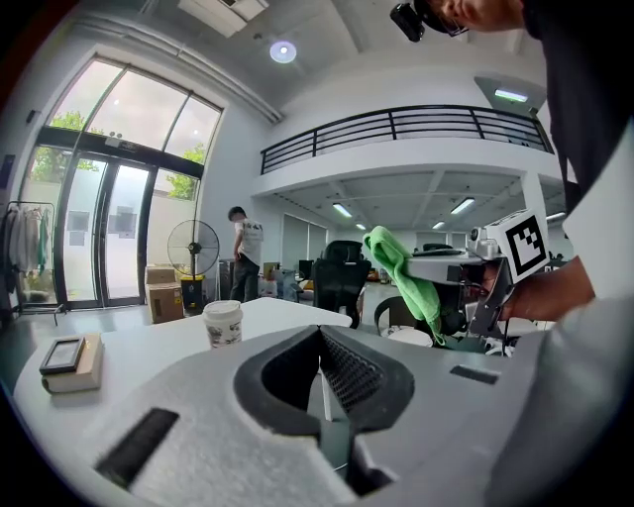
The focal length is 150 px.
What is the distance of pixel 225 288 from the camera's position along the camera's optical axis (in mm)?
2321

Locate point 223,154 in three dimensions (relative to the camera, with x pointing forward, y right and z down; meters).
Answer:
(2.596, -2.032, -2.107)

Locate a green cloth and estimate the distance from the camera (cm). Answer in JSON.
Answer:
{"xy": [404, 279], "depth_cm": 16.9}

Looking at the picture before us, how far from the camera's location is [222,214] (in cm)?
277.2

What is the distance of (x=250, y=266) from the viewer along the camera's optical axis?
6.620 ft

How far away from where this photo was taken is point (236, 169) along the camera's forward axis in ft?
9.589

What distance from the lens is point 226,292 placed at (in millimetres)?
2320

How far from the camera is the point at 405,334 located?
3.444 ft

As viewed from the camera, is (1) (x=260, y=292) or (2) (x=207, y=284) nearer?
(2) (x=207, y=284)

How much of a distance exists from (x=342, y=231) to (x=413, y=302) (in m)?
6.469

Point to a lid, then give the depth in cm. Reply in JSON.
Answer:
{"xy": [222, 308], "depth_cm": 27.6}

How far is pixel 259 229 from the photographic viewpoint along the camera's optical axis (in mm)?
2138

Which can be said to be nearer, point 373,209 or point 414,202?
point 414,202

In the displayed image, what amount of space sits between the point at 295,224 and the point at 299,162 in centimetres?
254.3

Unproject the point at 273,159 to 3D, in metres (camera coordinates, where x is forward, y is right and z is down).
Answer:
(3.326, -1.079, -2.306)

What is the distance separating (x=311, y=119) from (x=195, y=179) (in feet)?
9.527

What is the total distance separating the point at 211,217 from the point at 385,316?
3.570 meters

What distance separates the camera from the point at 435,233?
16.139 feet

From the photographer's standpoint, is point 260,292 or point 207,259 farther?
point 260,292
